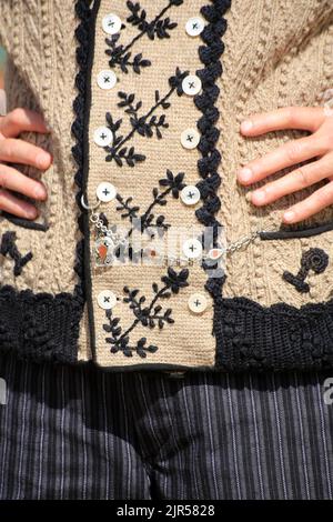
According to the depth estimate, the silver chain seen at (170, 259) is 82.2cm from the camera.
